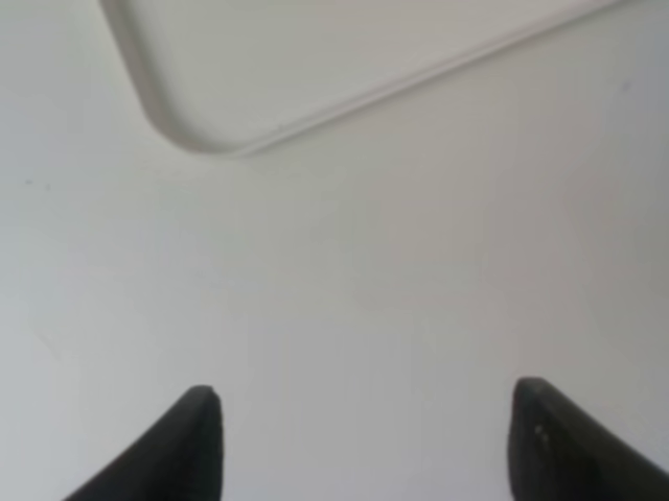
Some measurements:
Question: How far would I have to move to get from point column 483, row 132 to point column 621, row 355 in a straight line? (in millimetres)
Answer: 112

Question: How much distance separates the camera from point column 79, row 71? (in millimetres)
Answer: 285

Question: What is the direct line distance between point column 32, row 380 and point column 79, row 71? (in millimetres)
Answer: 139

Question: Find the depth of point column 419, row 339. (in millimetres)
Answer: 277

